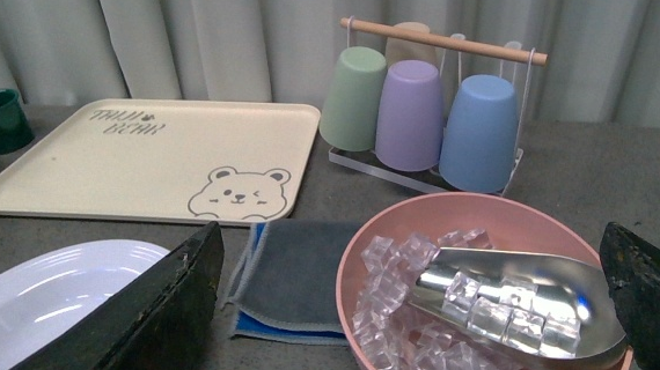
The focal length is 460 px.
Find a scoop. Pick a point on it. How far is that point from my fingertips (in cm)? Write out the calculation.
Where the fingertips would meet: pixel (401, 235), depth ≈ 10.0 cm
Scoop: pixel (569, 288), depth ≈ 31.6 cm
Ahead = object depth − fingertip depth = 31.6 − 10.0 = 21.6 cm
Right of the fingertips ≈ 13.3 cm
Down from the fingertips ≈ 8.6 cm
Distance = √(ahead² + right² + down²) = √(21.6² + 13.3² + 8.6²) = 26.8 cm
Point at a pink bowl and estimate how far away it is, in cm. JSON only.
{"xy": [515, 227], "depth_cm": 39.4}
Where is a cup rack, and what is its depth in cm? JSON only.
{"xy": [363, 161], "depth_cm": 60.4}
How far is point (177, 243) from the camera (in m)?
0.493
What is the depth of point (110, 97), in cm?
75.4
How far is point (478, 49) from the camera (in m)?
0.522
